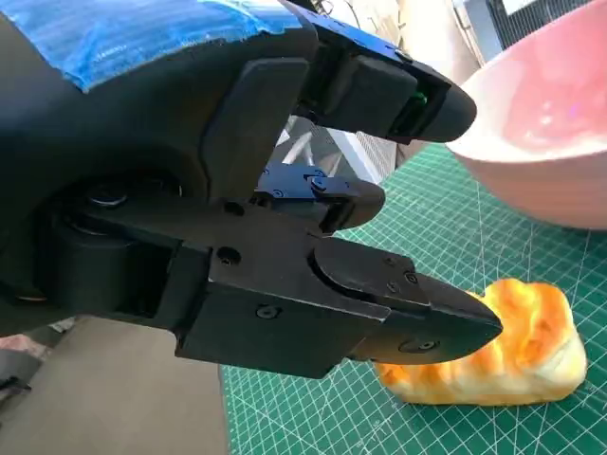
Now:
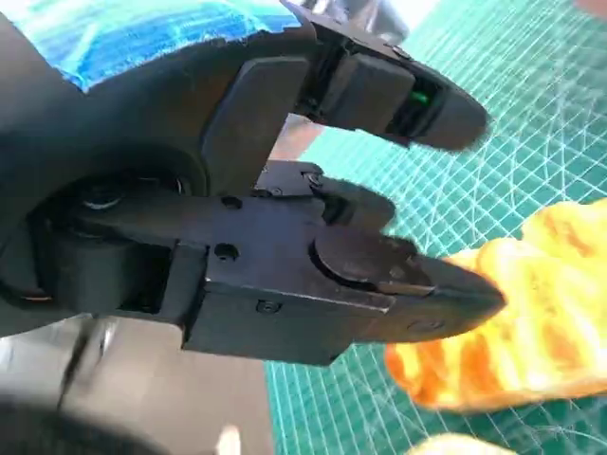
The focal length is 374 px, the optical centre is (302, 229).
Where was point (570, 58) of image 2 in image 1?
[486, 221]
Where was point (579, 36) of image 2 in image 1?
[491, 208]
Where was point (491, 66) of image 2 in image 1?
[436, 218]
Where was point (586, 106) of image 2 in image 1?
[498, 252]
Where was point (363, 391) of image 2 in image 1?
out of view
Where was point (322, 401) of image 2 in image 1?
out of view
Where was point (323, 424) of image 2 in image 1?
out of view
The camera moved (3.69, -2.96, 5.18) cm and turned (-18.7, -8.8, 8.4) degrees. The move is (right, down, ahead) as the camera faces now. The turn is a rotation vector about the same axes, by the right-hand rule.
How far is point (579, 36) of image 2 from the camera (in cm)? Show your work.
Same point in image 1: (491, 208)
Lens distortion: small
Without the rotation = (491, 208) rotated by (18.7, 8.8, -8.4) degrees = (577, 30)
Disparity in y = 30 - 36 = -6 px, too small to triangulate
Estimated depth ≈ 20.7 cm
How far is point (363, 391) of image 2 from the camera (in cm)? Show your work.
Same point in image 1: out of view, so can't triangulate
Estimated depth ≈ 20.0 cm
